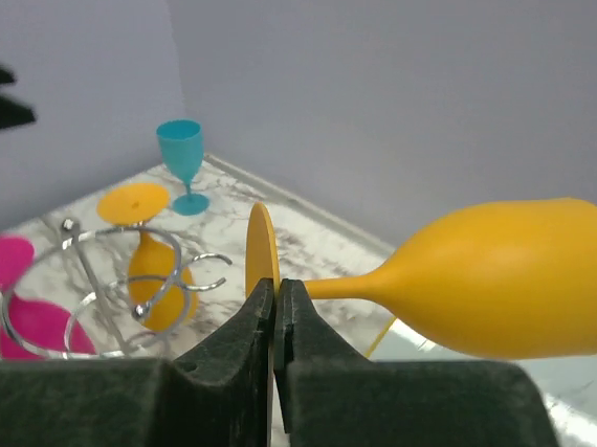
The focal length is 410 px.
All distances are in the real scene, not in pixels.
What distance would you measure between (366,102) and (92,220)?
0.555m

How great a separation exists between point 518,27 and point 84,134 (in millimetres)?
783

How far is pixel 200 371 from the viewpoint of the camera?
2.73 inches

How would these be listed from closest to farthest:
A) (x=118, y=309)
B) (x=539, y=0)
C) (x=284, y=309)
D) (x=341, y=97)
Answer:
(x=284, y=309) < (x=539, y=0) < (x=118, y=309) < (x=341, y=97)

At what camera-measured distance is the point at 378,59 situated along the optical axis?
2.009ft

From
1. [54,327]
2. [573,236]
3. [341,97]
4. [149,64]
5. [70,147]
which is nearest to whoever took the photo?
[573,236]

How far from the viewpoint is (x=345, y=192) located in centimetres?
78.4

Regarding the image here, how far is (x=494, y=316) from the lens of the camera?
170 millimetres

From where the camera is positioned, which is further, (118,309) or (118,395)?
(118,309)

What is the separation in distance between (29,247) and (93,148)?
55.7cm

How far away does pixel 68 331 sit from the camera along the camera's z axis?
38.7 cm

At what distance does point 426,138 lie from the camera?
0.621 metres

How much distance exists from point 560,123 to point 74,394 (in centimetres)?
58.2

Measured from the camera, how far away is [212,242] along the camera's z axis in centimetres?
75.5

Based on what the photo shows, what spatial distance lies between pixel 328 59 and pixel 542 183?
37.0cm

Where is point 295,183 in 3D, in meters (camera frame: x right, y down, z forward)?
(-0.005, -0.083, 0.869)

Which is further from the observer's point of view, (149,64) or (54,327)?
(149,64)

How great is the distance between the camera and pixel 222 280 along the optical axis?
0.679 meters

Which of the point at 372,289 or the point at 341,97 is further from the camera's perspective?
the point at 341,97

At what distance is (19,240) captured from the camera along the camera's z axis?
38.2cm

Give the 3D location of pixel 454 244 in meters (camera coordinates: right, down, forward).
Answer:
(0.067, 0.009, 0.176)

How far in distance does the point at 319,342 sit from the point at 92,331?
606mm

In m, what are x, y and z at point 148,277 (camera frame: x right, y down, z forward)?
(-0.163, 0.059, 0.444)
